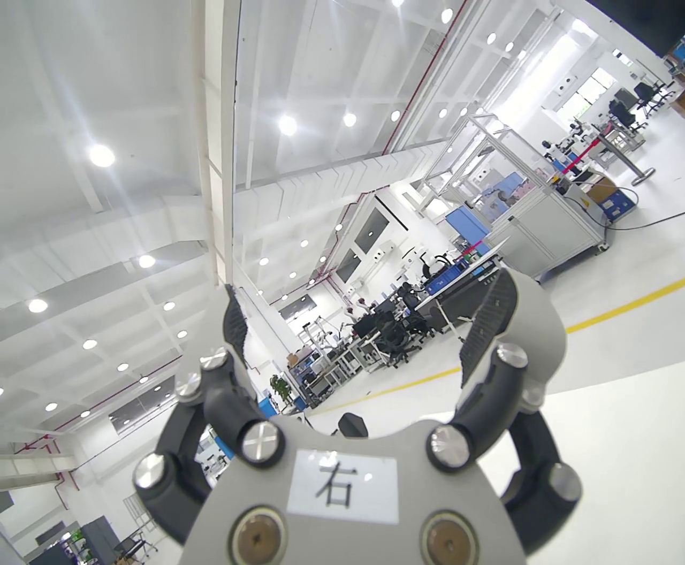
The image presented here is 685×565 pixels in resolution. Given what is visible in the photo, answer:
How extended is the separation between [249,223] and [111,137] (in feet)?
6.310

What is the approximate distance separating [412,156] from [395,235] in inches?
78.84

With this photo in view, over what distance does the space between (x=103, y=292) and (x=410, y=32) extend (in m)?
6.270

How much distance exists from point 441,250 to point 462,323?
2510 mm

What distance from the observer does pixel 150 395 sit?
21.405 feet

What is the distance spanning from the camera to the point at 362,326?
478.8 centimetres

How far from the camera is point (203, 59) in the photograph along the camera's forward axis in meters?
2.238

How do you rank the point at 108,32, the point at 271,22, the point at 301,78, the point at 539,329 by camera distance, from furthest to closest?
the point at 301,78
the point at 271,22
the point at 108,32
the point at 539,329

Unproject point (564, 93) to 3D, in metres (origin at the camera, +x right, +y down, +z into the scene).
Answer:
(4.491, -3.738, 5.007)

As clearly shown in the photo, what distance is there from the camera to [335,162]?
5.142 meters

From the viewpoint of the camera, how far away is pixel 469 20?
386.4 cm

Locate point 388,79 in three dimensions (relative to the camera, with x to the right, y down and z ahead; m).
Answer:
(0.698, -3.394, 4.371)

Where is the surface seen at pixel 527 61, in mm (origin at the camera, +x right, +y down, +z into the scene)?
(3907, -4630, 5261)

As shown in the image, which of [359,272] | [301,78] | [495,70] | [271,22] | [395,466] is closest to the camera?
[395,466]

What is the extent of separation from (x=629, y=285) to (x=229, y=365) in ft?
8.810

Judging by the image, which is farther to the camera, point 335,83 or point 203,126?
point 335,83

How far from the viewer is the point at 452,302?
3511 mm

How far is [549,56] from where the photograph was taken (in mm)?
4990

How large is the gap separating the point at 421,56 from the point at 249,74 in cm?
323.2

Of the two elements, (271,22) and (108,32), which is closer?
(108,32)

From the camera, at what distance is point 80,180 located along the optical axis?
8.130 feet

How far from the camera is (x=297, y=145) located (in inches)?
172.80

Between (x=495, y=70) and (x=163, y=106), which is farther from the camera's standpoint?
(x=495, y=70)
